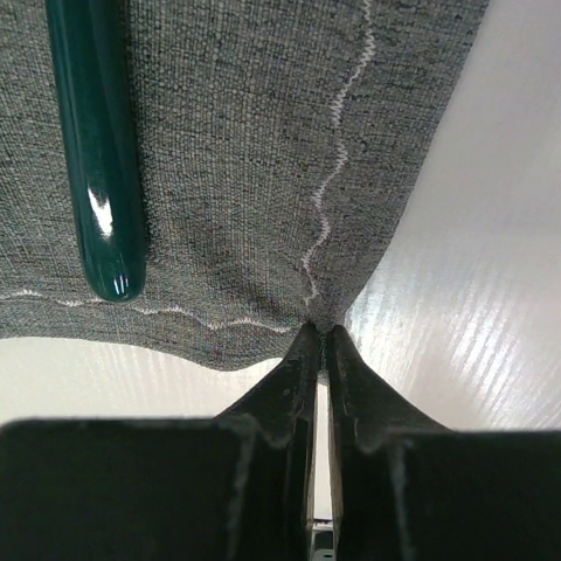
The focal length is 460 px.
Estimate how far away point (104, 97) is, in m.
0.092
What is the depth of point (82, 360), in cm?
16.4
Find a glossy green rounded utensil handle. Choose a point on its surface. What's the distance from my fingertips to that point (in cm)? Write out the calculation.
Where the fingertips would meet: pixel (322, 332), depth ≈ 14.9 cm
Glossy green rounded utensil handle: pixel (84, 26), depth ≈ 8.4 cm
Ahead = object depth − fingertip depth = 8.4 − 14.9 = -6.5 cm
Right of the fingertips ≈ -4.3 cm
Down from the fingertips ≈ -6.4 cm
Straight-line distance = √(ahead² + right² + down²) = √((-6.5)² + (-4.3)² + (-6.4)²) = 10.1 cm
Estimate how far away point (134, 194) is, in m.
0.109
